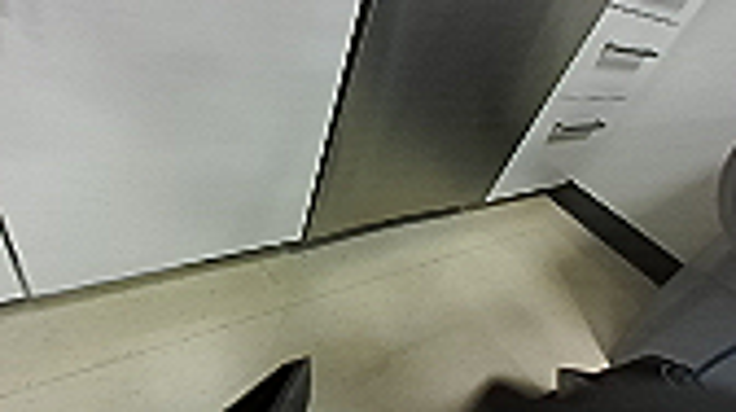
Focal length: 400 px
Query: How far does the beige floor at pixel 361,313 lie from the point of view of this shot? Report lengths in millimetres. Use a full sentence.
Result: Relative to the camera, the beige floor at pixel 361,313 sits at a depth of 933 mm.
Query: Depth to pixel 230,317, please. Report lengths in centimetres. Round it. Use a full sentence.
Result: From the viewpoint of this photo, pixel 230,317 is 83 cm away.
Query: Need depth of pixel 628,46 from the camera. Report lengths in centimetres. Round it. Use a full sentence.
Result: The distance between the lens and pixel 628,46 is 111 cm.
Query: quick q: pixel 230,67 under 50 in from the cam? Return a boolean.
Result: True
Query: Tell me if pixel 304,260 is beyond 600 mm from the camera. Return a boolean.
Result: True
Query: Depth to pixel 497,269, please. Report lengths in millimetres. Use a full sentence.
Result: The depth of pixel 497,269 is 1203 mm.
